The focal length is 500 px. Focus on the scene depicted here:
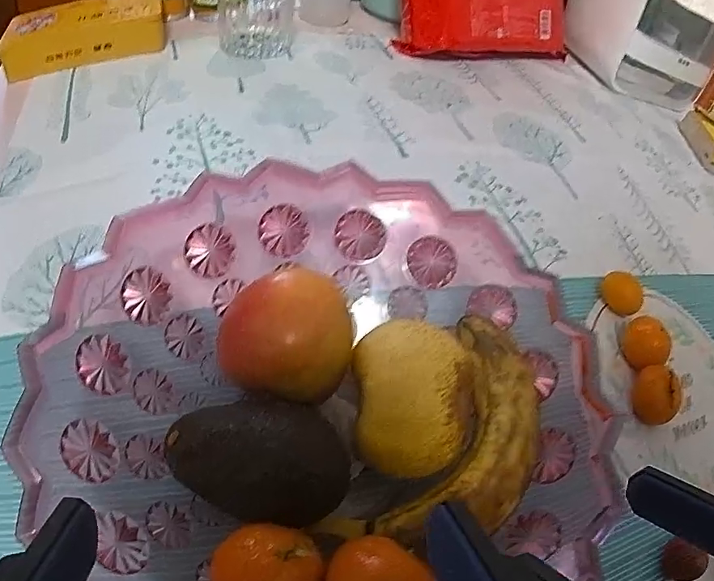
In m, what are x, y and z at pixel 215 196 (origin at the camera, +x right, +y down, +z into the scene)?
(-0.073, -0.052, 0.256)

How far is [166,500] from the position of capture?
0.196 meters

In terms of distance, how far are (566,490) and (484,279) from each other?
0.394 ft

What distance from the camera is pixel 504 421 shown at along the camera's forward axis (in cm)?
21.4

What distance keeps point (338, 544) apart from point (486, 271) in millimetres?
163

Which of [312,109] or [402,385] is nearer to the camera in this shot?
[402,385]

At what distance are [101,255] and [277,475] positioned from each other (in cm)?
13.4

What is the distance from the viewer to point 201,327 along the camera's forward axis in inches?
9.93

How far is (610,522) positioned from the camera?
0.602 ft

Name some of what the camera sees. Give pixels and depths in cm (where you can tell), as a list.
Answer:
- apple (284,333): 21.1 cm
- pear (410,402): 20.1 cm
- avocado (260,459): 18.9 cm
- yellow box (82,33): 41.9 cm
- pink scalloped plate (130,280): 22.7 cm
- white appliance (656,5)

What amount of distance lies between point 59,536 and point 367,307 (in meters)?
0.220

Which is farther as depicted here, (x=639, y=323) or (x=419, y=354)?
(x=639, y=323)

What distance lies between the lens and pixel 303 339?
21.2 centimetres

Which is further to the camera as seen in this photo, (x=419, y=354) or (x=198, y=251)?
(x=198, y=251)

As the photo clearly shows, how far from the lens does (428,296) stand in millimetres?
283

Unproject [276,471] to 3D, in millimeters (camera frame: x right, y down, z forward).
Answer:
(-31, 72, 188)

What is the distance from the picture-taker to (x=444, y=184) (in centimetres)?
40.0

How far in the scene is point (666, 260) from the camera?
42.4 centimetres
